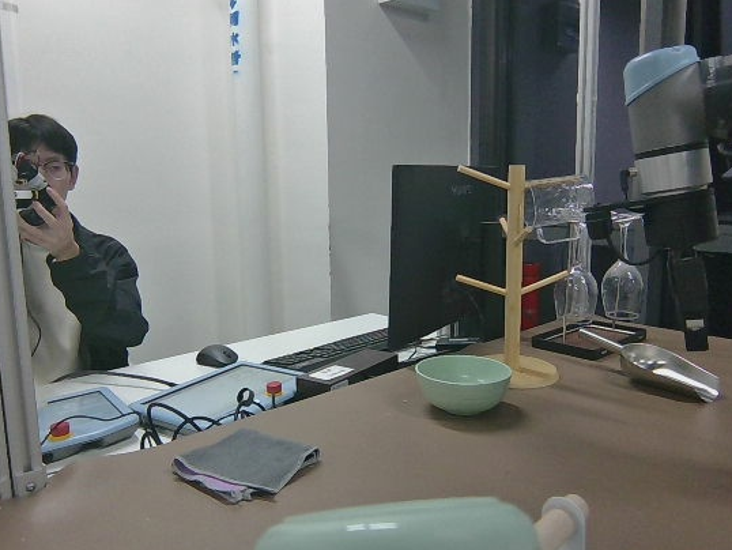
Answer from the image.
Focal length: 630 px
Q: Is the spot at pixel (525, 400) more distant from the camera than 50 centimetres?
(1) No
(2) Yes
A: 2
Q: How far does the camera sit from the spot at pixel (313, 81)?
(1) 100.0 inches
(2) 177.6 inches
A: 1
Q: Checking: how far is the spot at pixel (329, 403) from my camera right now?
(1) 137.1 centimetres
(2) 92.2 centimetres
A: 2
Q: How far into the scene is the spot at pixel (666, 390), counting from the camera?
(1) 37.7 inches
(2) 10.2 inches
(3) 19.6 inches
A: 1
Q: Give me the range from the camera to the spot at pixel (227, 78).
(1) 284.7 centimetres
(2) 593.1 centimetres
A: 1
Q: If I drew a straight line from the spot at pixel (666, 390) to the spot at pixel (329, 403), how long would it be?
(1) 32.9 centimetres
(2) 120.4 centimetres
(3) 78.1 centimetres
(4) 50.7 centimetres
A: 4
